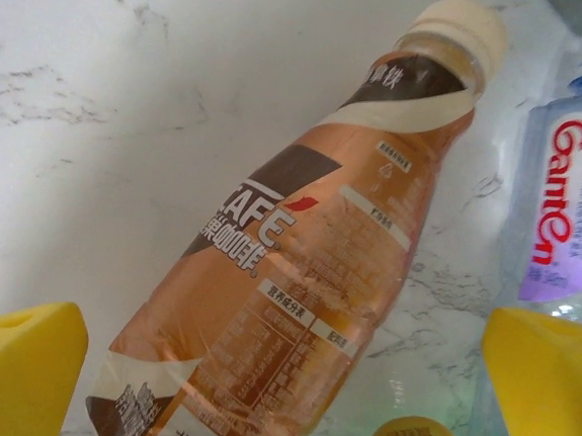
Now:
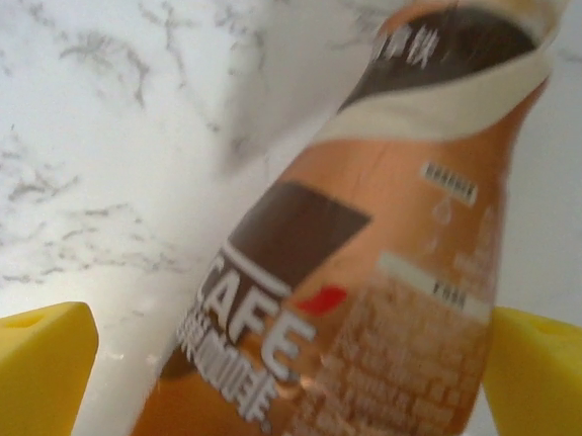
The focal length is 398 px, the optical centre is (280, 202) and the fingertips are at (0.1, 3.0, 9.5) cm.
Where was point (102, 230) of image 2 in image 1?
[27, 89]
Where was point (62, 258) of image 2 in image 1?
out of view
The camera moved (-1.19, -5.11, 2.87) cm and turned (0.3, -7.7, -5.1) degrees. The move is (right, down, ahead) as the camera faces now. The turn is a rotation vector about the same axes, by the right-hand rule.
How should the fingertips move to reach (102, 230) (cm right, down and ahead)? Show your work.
In image 1: (27, 89)
Lens distortion: small
With the camera's turn undone = (27, 89) rotated by (-0.3, 7.7, 5.1) degrees = (107, 81)
Parallax in y = 81 - 230 = -149 px
Pixels from centre = 81 - 202 = -121 px
Depth = (focal length · move down - pixels from centre · move ahead) / parallax = (398 · (-5.11) - (-121) · 2.87) / (-149) = (-2033.78 - (-347.27)) / (-149) = -1686.51 / (-149) = 11.3 cm
Right of the camera = (x - centre x) · depth / focal length = (102 - 280) · 11.3 / 398 = -5.1 cm
Down from the camera = (y - centre y) · depth / focal length = (230 - 202) · 11.3 / 398 = 0.8 cm
Offset = (right, down, depth) - fingertips = (-5.1, 0.8, 11.3) - (0.1, 3.0, 9.5) = (-5.2, -2.2, 1.8) cm
Would the fingertips close on that exact spot? no
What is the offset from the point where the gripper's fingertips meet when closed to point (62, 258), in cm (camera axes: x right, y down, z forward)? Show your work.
In image 1: out of view, so can't triangulate
Depth ≈ 11.1 cm
Right of the camera = (x - centre x) · depth / focal length = (62 - 280) · 11.1 / 398 = -6.1 cm
Down from the camera = (y - centre y) · depth / focal length = (258 - 202) · 11.1 / 398 = 1.6 cm
Offset = (right, down, depth) - fingertips = (-6.1, 1.6, 11.1) - (0.1, 3.0, 9.5) = (-6.2, -1.4, 1.6) cm
Would the fingertips close on that exact spot? no
